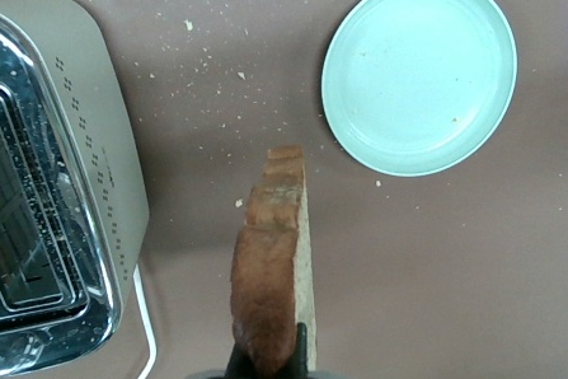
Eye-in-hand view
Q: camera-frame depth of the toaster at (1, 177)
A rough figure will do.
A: About 34 cm.
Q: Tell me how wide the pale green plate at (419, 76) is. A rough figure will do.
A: About 20 cm.
